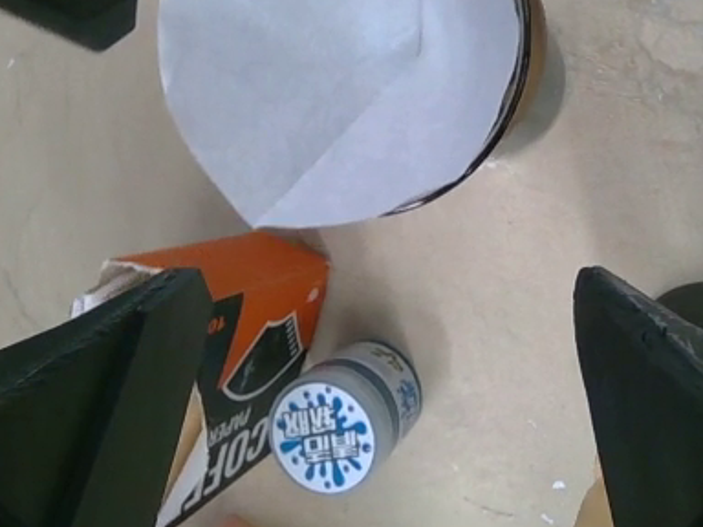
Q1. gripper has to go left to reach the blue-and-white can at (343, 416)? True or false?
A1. true

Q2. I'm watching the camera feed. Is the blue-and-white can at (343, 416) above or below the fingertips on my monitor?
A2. The blue-and-white can at (343, 416) appears below the fingertips in the picture.

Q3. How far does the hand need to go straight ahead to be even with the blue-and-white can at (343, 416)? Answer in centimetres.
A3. The blue-and-white can at (343, 416): 7.0 centimetres.

